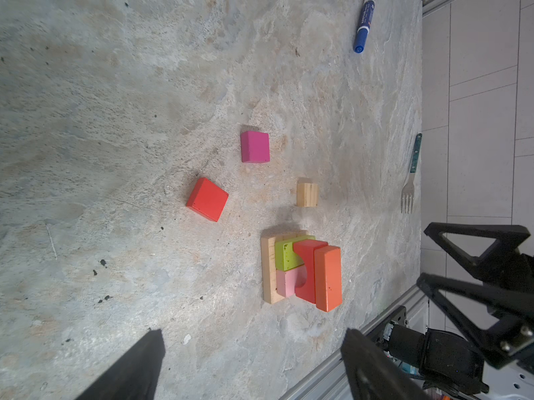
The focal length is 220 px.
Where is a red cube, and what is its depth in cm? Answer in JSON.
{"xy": [207, 199], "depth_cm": 21.1}
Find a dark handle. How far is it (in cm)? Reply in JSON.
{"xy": [416, 155], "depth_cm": 57.9}
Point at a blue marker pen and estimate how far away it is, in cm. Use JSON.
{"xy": [363, 26], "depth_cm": 38.4}
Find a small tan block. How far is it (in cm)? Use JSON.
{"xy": [306, 195], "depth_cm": 30.3}
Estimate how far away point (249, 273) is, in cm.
26.4
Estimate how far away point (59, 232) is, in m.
0.158
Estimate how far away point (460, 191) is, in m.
0.613
